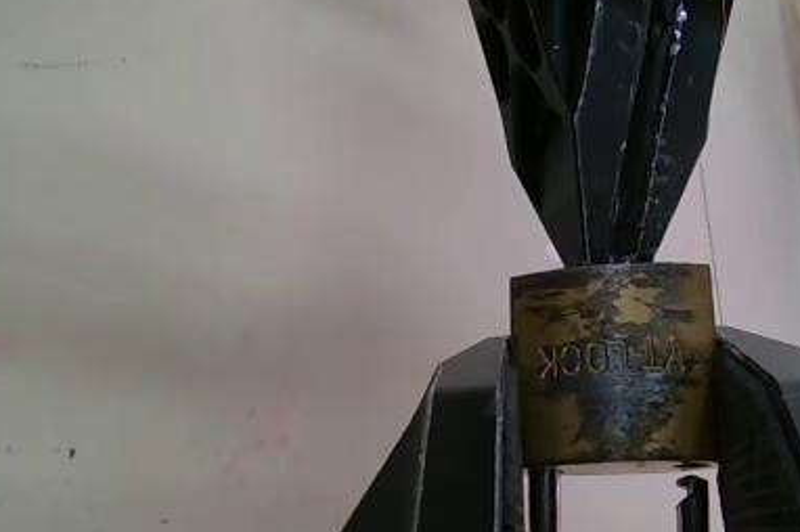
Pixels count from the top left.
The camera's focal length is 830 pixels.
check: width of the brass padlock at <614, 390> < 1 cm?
Nope.
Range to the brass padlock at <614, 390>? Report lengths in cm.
8.9
